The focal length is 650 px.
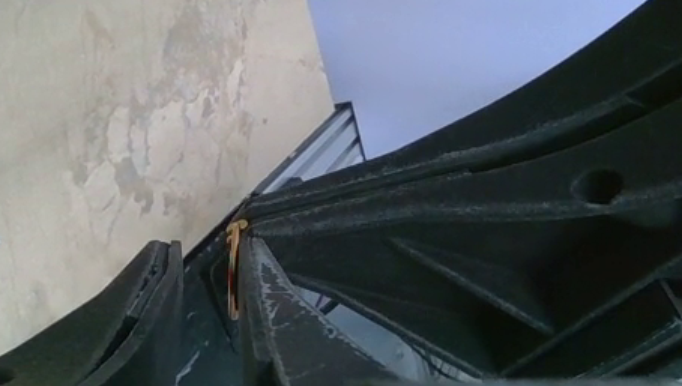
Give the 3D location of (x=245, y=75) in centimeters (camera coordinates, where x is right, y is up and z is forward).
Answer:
(-9.5, 11.6, 62.6)

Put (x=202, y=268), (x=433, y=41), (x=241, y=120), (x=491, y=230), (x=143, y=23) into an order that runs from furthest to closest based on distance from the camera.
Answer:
(x=433, y=41) > (x=241, y=120) > (x=202, y=268) > (x=143, y=23) > (x=491, y=230)

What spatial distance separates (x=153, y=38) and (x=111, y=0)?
53mm

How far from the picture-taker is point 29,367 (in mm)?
71

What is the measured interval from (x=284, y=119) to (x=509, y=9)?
0.923 feet

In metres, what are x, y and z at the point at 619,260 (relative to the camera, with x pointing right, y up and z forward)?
(0.062, -0.015, 0.158)

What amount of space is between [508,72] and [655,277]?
651 millimetres

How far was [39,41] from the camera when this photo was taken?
0.38 meters

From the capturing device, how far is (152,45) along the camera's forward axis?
493 millimetres

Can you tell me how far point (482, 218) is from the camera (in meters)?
0.15

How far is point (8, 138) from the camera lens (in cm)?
35.8

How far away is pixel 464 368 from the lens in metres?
0.18

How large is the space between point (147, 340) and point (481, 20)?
2.389ft

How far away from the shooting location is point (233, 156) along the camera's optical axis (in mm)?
595

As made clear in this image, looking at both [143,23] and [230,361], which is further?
[230,361]

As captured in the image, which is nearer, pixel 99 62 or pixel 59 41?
pixel 59 41

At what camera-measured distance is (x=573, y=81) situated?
0.519ft

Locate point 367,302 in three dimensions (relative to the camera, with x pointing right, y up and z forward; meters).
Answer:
(0.006, -0.027, 0.168)

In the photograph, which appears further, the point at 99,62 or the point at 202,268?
the point at 202,268

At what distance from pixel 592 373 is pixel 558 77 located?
2.78 inches

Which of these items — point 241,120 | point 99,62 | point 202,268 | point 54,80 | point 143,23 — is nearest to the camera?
point 54,80

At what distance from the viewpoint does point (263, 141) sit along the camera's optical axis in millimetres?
650

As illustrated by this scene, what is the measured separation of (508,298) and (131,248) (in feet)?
1.14
